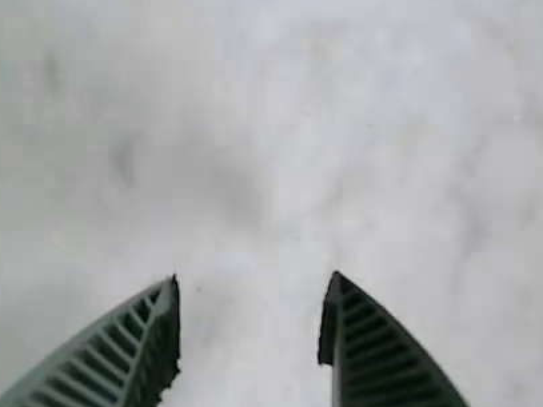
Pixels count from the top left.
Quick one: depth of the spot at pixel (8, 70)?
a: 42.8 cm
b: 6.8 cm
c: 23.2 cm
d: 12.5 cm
d: 12.5 cm
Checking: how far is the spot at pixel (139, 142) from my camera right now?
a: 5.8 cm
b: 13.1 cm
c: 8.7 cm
b: 13.1 cm
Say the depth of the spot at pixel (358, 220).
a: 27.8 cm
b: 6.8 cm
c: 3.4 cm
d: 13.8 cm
d: 13.8 cm
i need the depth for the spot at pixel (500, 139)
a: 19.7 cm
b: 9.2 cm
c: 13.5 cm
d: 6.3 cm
c: 13.5 cm
